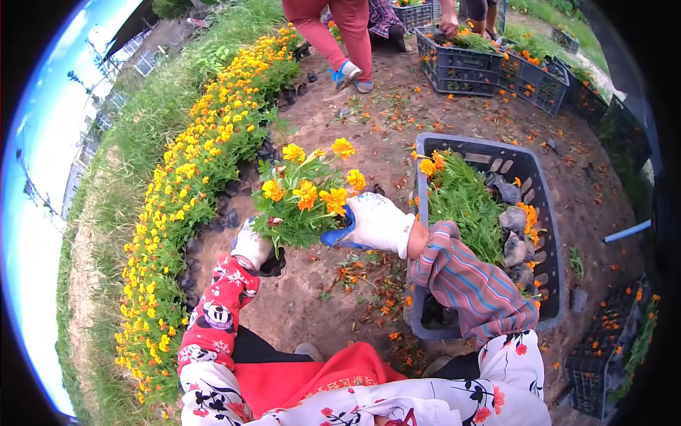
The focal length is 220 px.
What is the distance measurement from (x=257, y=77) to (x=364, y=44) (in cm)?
58.2

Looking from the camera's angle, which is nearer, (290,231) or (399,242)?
(399,242)

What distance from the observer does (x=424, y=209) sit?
0.40m

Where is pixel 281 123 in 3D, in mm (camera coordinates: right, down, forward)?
(-214, -399, 766)

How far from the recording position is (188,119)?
1139 mm

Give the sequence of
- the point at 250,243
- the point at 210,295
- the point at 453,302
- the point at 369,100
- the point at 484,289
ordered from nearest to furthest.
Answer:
1. the point at 484,289
2. the point at 453,302
3. the point at 210,295
4. the point at 250,243
5. the point at 369,100

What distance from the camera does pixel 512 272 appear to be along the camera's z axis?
355mm

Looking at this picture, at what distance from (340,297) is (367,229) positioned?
1.399 ft

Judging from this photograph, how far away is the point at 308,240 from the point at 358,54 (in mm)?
1020

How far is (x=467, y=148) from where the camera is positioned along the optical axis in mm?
456

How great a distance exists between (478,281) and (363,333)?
1.452ft

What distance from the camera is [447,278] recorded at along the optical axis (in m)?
0.25

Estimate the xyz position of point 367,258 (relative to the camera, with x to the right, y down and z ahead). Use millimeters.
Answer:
(95, 103, 670)

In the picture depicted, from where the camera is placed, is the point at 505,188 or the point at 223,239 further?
the point at 223,239

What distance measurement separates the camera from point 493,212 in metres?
0.40

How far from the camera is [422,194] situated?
410 mm

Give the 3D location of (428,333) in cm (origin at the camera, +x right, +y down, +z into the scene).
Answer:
(15.4, 18.2, 31.0)

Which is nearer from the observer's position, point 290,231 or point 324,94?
point 290,231

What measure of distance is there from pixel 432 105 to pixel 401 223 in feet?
3.09

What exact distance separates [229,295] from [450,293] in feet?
1.11

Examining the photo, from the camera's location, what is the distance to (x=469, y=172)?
45.4 cm

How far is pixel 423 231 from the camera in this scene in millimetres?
265

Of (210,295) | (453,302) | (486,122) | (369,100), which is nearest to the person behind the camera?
(453,302)
